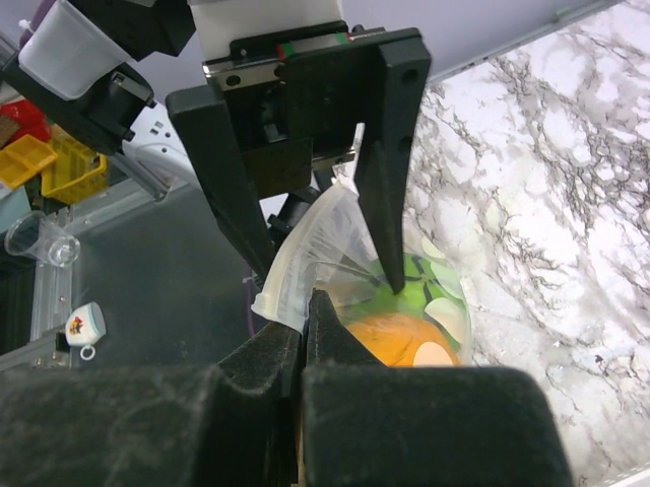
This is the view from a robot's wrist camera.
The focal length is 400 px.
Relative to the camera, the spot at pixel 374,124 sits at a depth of 181 mm.
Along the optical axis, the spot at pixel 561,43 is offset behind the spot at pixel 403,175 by 493 mm.
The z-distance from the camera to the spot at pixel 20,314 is 762 mm.
